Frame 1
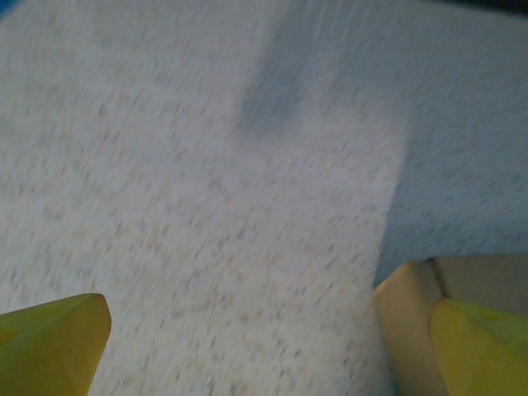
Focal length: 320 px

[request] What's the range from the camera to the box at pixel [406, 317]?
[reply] 14.1 centimeters
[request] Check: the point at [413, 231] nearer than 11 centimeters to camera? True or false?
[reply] false
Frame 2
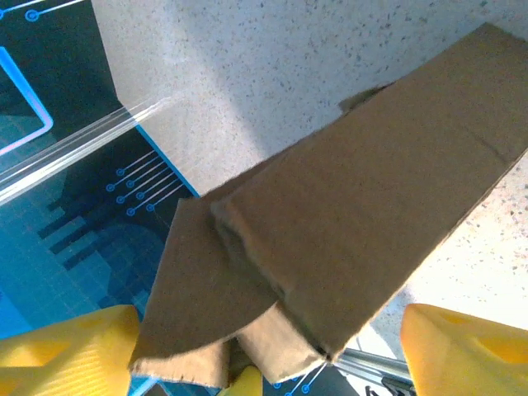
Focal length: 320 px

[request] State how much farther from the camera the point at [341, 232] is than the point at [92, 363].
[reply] 2.2 centimeters
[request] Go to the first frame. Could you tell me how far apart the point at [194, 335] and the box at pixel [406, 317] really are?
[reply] 9.8 centimeters
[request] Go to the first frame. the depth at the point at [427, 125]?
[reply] 25.8 centimeters
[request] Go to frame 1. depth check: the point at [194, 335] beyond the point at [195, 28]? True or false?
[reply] false
